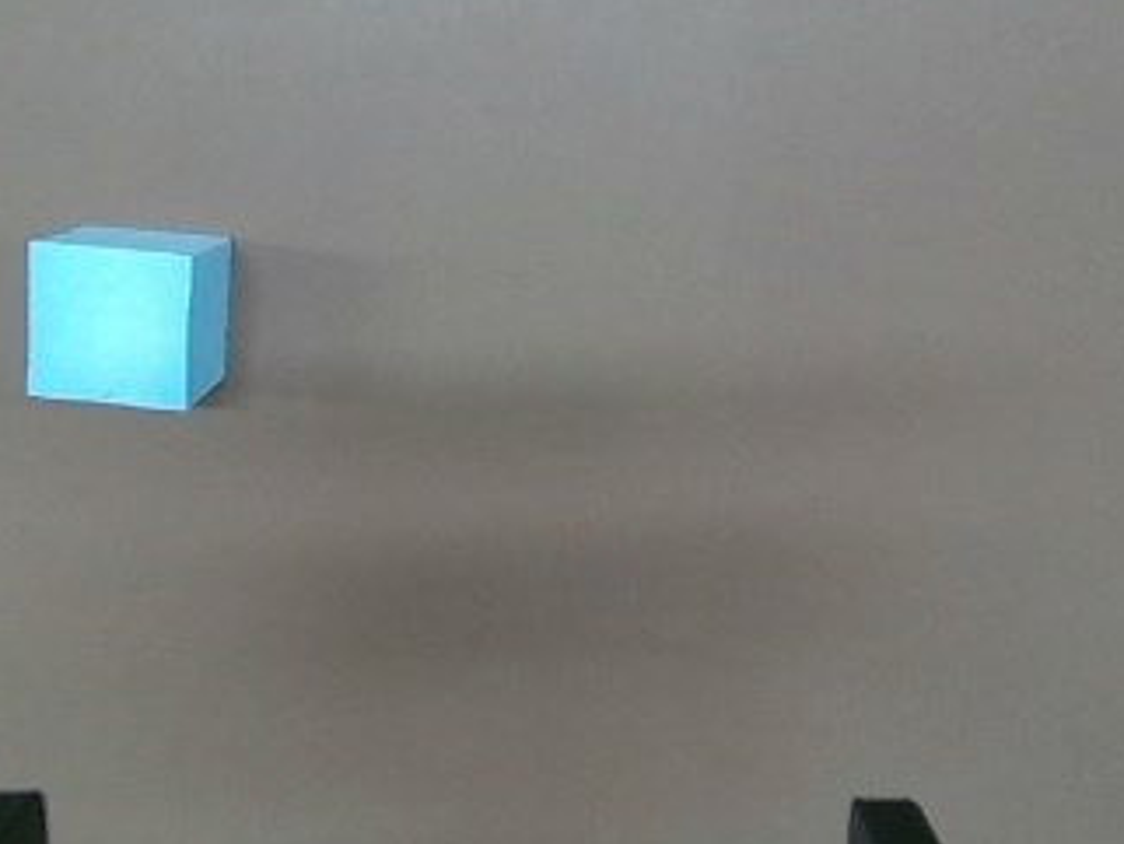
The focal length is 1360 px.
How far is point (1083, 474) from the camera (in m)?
0.563
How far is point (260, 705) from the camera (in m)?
0.589
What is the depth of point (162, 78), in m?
0.540
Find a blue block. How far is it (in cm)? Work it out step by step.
Pixel: (131, 323)
Edge pixels: (28, 315), (227, 324)
Apparent span = √((227 − 28)² + (324 − 315)²) = 199 px
Real span ≈ 7.4 cm
Distance from the camera = focal length × real span / apparent span = 1360 × 7.4 / 199 = 50.6 cm
